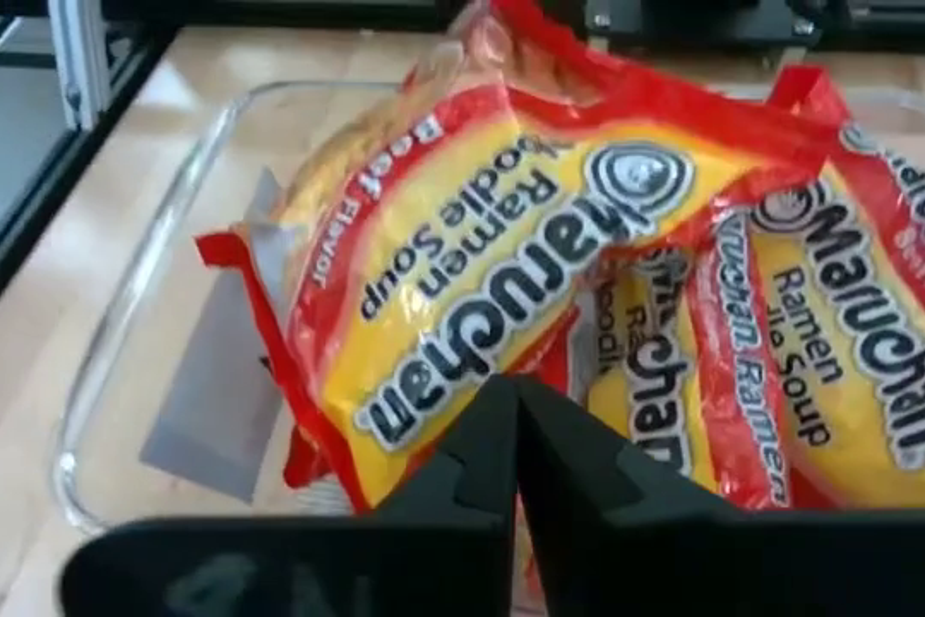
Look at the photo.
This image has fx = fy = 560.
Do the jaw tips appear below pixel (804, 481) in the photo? no
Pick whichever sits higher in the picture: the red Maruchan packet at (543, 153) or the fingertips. the red Maruchan packet at (543, 153)
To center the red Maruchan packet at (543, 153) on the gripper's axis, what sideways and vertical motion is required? 9 mm right, then 44 mm up
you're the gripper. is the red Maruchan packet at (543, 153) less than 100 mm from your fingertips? yes
